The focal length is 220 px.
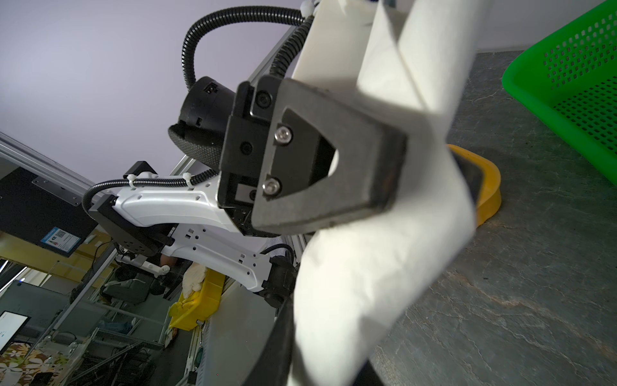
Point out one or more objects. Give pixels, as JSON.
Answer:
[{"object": "napkin", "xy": [367, 284]}]

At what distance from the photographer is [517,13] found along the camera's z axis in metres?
0.488

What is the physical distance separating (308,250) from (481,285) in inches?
14.83

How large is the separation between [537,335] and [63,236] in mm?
1057

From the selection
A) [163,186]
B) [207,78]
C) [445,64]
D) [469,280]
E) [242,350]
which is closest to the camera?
[445,64]

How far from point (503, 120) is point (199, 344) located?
1036 mm

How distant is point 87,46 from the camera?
49.2 centimetres

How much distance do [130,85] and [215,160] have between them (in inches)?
21.84

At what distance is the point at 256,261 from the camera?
0.442m

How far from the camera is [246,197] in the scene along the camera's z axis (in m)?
0.127

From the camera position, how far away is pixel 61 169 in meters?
0.586

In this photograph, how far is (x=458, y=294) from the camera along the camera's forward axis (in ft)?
1.097

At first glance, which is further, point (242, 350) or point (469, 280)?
point (242, 350)

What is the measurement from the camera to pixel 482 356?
28.0 cm

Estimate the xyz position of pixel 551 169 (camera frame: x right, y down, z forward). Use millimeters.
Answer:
(378, -24, 342)

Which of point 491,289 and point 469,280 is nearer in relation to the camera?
point 491,289

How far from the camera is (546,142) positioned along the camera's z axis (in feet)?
1.207

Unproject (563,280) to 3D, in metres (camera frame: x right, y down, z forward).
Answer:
(0.312, 0.111, 0.269)
